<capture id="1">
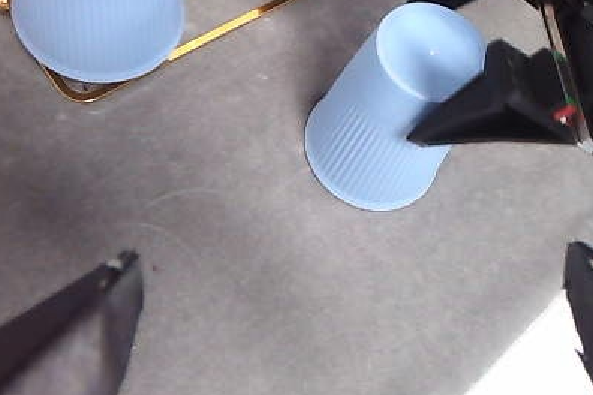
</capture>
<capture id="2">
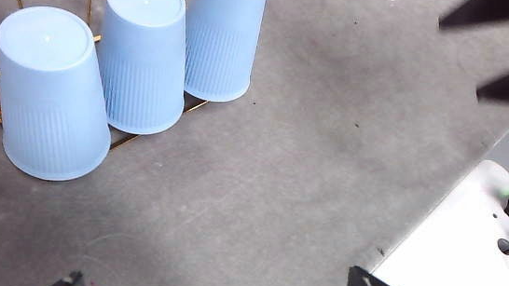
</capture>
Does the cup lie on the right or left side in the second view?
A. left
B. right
A
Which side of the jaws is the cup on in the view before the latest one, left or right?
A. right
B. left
A
